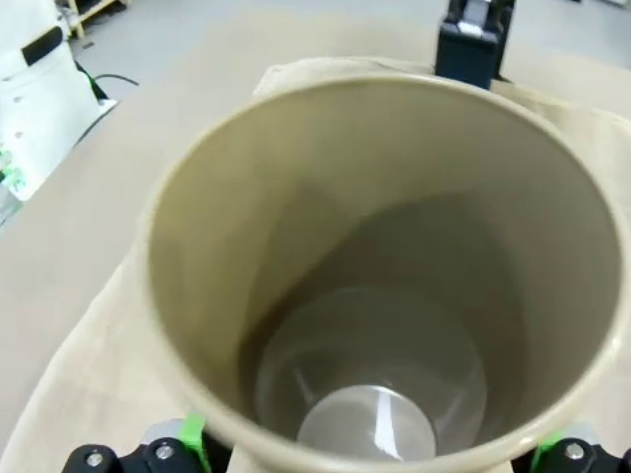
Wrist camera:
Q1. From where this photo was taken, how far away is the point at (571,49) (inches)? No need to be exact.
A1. It's roughly 86 in from the lens.

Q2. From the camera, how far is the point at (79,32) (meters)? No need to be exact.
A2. It's roughly 2.62 m from the lens.

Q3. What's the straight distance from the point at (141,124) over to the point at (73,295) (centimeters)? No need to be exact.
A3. approx 17 cm

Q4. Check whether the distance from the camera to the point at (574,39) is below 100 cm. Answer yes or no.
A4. No.

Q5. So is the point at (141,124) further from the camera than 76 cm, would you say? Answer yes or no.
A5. No.

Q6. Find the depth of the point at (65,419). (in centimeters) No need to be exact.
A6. Roughly 21 cm.

